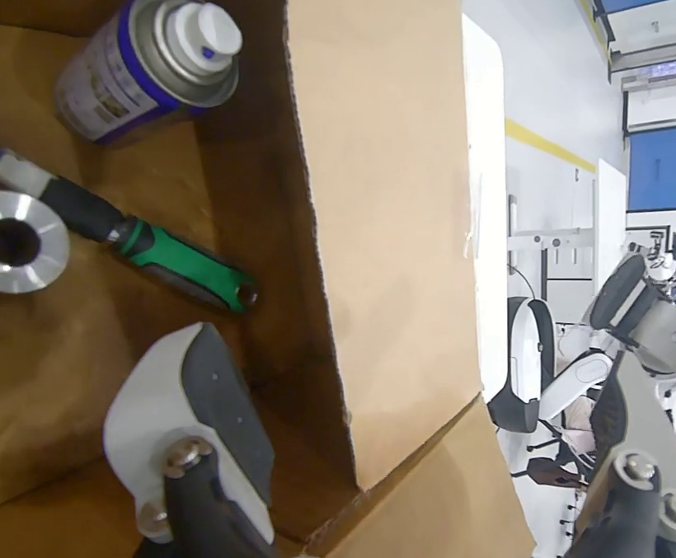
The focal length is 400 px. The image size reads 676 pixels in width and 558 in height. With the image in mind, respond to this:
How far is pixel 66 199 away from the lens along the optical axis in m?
0.208

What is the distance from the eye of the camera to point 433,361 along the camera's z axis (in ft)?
0.637

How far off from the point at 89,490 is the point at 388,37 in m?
0.247

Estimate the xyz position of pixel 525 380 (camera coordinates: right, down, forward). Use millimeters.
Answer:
(904, 485, 1756)

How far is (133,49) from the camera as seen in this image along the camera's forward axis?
0.163m

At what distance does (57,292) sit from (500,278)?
0.635 meters

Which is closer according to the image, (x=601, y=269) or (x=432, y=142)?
(x=432, y=142)

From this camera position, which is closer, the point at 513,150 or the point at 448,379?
the point at 448,379

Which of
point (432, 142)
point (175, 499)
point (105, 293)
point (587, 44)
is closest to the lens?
point (175, 499)

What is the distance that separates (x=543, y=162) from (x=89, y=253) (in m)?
3.193

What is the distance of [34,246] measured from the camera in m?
0.180

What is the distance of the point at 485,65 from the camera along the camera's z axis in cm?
61.1

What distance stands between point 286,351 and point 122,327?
0.100 m

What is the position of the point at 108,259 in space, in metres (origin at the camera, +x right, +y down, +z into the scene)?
(-0.121, -0.010, 0.236)

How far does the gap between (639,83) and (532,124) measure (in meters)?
3.333

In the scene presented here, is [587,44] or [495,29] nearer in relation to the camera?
[495,29]

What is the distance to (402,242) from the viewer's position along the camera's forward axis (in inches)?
6.92

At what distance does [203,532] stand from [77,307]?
19.3 cm

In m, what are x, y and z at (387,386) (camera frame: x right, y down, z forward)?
(0.021, 0.046, 0.168)

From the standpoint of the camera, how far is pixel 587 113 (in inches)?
144.25

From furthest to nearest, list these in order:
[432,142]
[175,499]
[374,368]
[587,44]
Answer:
[587,44] > [432,142] > [374,368] > [175,499]

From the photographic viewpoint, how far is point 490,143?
0.635m

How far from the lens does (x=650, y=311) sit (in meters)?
0.258
